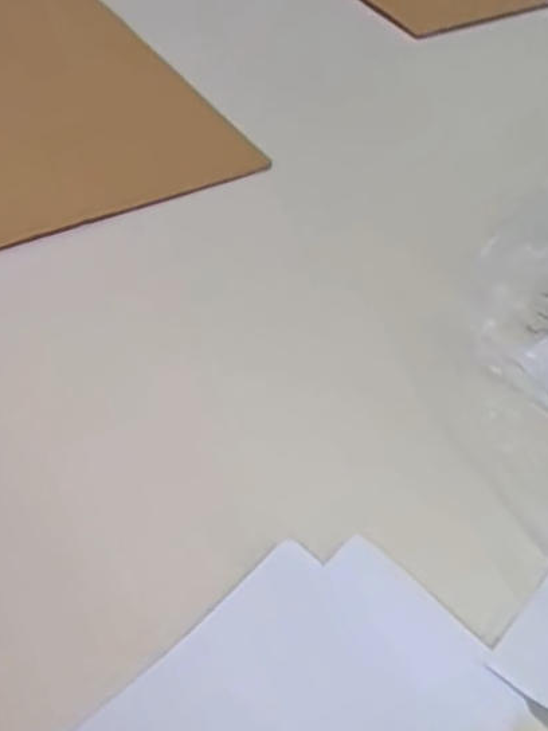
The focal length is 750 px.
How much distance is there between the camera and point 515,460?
1.611 ft

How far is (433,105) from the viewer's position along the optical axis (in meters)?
0.861

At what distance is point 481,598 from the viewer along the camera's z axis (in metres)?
0.422

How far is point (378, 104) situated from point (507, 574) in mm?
591

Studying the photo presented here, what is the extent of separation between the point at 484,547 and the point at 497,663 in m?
0.071

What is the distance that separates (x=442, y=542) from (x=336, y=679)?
11.4 centimetres

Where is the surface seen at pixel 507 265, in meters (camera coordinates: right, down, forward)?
(0.168, -0.070, 0.587)

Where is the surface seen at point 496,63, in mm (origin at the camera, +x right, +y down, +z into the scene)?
(231, -317, 870)

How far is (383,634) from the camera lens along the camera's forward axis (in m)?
0.392

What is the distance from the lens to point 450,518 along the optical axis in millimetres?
459

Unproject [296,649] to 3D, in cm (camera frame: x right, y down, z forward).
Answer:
(1.1, 14.6, 37.4)

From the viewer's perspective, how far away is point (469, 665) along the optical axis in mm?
393

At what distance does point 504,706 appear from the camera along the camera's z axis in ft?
1.253

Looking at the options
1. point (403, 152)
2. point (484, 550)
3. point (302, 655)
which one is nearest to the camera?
point (302, 655)

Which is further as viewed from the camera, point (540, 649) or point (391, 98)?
point (391, 98)

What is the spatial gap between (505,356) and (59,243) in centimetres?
32.8

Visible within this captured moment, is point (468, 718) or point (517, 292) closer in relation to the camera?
point (468, 718)

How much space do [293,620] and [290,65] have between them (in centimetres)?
67.6

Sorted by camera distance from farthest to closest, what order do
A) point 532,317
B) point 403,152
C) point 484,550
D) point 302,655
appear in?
point 403,152 → point 532,317 → point 484,550 → point 302,655

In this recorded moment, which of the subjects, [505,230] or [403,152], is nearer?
[505,230]

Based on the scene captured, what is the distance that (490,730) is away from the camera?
37.3cm

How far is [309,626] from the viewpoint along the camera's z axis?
1.256 ft

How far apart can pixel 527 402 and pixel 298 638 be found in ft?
0.782
